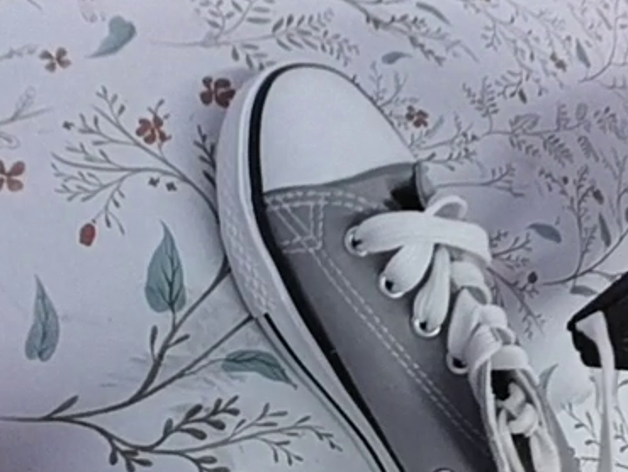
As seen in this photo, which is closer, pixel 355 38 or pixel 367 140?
pixel 367 140

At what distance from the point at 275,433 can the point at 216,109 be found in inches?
5.05

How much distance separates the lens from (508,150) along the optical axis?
311 millimetres

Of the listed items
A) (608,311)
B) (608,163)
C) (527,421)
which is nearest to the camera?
(527,421)

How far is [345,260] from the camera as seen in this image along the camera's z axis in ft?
0.57

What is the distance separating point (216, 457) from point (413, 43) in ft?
0.79

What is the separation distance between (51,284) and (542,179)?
0.26m

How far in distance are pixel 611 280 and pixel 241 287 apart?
23.0 cm

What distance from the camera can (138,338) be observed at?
0.18 meters

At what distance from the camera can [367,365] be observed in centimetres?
16.8

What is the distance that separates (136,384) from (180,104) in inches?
4.35

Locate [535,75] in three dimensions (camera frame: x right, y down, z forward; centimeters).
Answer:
(14.8, -11.1, 36.3)

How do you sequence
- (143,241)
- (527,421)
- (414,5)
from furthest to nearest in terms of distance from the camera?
1. (414,5)
2. (143,241)
3. (527,421)

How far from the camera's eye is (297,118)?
192mm

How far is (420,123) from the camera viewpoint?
28.4 cm

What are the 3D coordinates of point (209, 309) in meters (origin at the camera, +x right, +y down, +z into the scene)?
(-0.036, 0.025, 0.195)

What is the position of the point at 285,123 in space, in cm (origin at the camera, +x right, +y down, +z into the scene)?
(-1.0, -3.7, 19.0)

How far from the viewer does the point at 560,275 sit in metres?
0.29

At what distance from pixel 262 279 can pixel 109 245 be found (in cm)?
5.4

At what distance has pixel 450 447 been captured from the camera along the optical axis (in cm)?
16.0

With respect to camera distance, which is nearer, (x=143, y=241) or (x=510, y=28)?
(x=143, y=241)

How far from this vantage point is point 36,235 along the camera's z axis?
177mm

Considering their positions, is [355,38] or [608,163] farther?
[608,163]
